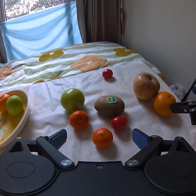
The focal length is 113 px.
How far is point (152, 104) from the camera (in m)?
0.265
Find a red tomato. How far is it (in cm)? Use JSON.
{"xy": [119, 122], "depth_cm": 21.0}
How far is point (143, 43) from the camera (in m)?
0.966
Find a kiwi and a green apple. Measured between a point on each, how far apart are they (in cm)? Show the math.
Kiwi: at (109, 106), depth ≈ 22.5 cm
Green apple: at (14, 105), depth ≈ 22.3 cm
Difference in the image plane ≈ 23.3 cm
Depth difference = 22.5 - 22.3 = 0.2 cm
Distance = √(difference in the image plane² + depth difference²) = √(23.3² + 0.2²) = 23.3 cm
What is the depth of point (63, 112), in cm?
25.2
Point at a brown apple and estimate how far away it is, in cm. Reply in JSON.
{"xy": [146, 85], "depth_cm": 23.8}
